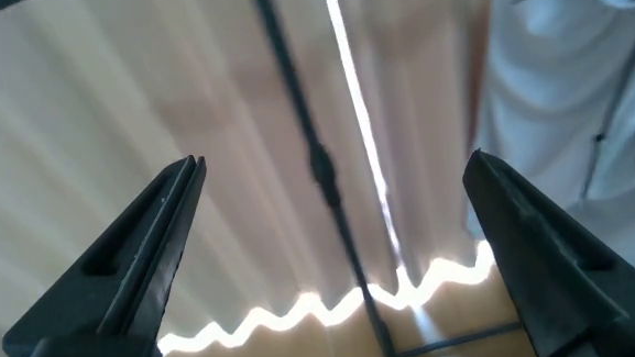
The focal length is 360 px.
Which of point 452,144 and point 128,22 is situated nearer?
point 128,22

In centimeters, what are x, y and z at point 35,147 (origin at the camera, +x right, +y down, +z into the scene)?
(-52.0, -5.7, 63.6)

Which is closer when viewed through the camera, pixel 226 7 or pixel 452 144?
pixel 226 7

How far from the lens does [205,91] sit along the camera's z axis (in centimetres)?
62.0

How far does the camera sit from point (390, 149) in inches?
29.53

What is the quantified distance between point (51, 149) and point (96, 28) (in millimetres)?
263

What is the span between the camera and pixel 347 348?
108.0 cm

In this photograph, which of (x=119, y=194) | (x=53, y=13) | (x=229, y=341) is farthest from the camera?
(x=229, y=341)

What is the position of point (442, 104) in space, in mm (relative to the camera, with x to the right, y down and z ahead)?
(240, -142, 696)

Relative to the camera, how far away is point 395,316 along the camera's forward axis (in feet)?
3.621

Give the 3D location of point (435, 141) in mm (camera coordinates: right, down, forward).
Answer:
(242, -77, 747)

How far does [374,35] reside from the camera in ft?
1.973

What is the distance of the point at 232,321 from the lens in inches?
43.73

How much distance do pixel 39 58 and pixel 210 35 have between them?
27.7 cm

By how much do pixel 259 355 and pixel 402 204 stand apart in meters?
0.707

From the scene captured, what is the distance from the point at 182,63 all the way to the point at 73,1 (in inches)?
6.51

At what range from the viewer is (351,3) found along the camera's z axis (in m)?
0.567

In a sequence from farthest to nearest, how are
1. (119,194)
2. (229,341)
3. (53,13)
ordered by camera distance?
(229,341), (119,194), (53,13)

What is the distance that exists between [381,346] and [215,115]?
0.785m

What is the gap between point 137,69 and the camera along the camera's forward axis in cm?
58.9

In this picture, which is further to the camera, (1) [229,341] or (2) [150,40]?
(1) [229,341]

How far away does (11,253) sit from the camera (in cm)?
77.3

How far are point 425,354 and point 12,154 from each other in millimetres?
1087
